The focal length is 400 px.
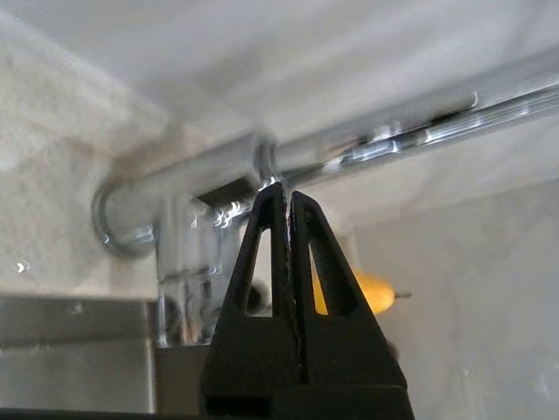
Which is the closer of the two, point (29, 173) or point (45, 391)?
point (29, 173)

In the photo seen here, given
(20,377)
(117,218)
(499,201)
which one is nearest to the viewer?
(117,218)

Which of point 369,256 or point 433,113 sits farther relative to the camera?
point 369,256

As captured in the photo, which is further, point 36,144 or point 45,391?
point 45,391

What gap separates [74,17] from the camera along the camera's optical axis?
171 millimetres

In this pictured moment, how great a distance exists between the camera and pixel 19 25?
0.166 meters

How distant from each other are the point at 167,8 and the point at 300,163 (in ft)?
0.307

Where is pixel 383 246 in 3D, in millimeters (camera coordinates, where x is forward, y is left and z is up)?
(561, -142, -51)

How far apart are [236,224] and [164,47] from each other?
9.9 cm

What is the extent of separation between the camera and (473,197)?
0.519m

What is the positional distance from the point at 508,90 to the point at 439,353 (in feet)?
1.349

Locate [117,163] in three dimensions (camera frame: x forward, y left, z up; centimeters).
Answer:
(24.7, 10.4, 3.0)

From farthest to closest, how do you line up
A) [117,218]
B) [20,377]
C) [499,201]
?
1. [499,201]
2. [20,377]
3. [117,218]

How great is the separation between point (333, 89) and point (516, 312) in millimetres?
369

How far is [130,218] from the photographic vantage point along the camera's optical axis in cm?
22.5

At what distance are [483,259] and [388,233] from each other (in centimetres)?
11.9

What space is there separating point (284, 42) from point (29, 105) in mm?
138

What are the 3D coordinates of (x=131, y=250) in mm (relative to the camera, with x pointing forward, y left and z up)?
(238, 92, -25)

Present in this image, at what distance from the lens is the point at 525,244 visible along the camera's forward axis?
1.586 ft

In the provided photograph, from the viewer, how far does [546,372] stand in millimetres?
444

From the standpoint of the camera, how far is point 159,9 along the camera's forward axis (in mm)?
176

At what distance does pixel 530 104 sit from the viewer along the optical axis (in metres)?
0.164

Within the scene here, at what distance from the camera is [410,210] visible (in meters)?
0.548
